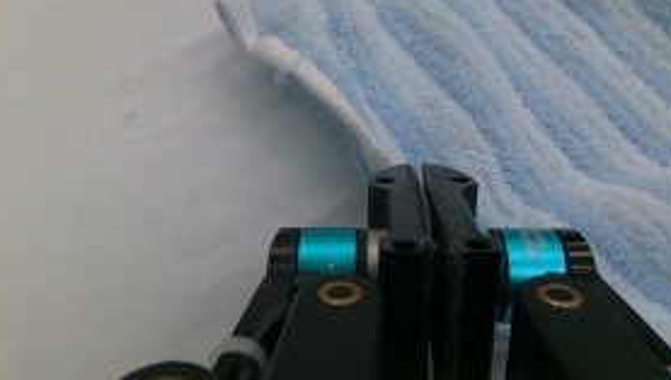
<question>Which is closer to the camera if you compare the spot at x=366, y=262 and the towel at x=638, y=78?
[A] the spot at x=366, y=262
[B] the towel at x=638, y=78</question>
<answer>A</answer>
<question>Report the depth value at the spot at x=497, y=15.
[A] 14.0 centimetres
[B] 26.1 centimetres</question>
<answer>A</answer>
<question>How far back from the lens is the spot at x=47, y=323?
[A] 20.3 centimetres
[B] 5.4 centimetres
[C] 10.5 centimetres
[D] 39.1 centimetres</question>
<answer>C</answer>
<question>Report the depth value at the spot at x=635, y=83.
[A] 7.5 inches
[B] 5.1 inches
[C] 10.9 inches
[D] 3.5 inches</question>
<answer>B</answer>
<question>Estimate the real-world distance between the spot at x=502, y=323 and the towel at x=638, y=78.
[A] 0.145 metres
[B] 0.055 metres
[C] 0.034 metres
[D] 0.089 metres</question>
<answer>D</answer>
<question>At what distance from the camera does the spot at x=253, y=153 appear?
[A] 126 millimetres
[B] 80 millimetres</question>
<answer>A</answer>
